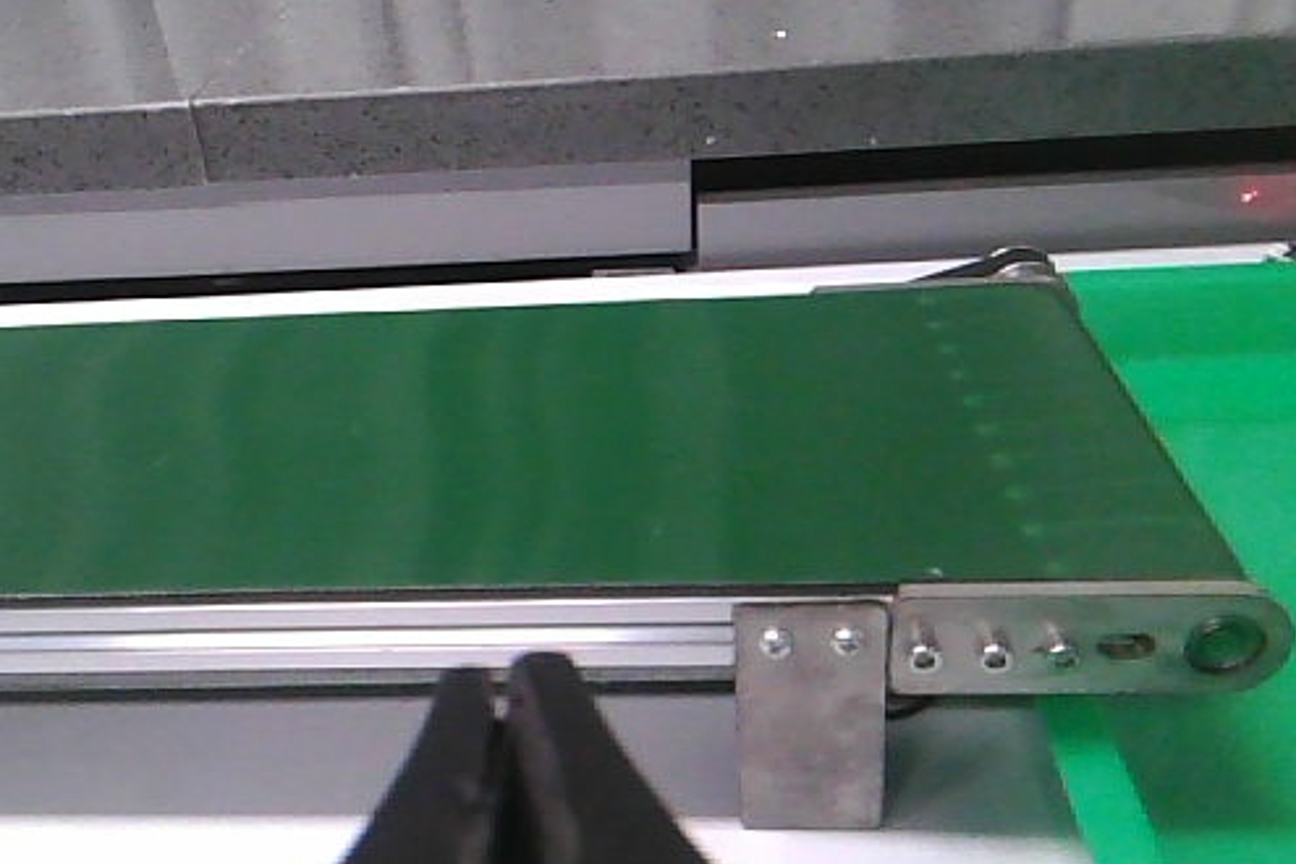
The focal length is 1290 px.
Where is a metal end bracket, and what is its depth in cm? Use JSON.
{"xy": [818, 710], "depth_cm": 29.6}
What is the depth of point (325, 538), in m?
0.32
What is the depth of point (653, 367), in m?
0.38
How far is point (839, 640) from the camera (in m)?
0.29
